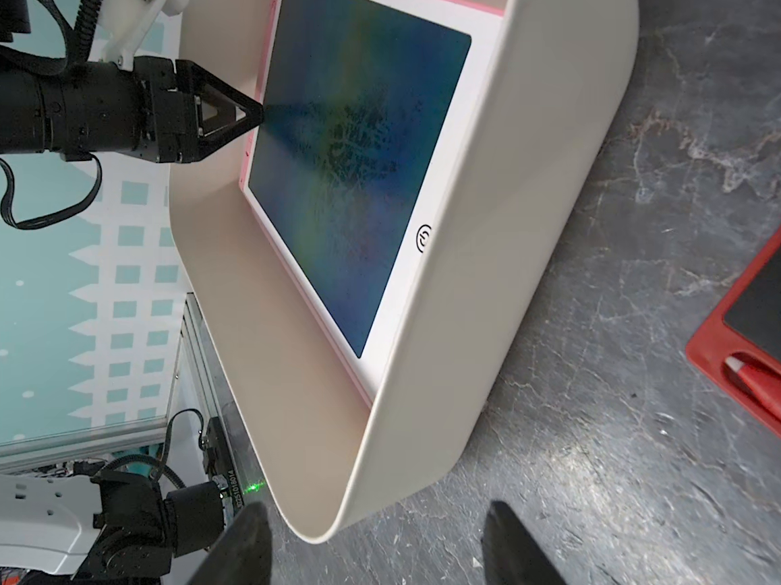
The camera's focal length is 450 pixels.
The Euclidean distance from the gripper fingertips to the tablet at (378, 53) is 239 mm.
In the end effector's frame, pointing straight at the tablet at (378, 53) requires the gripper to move up.
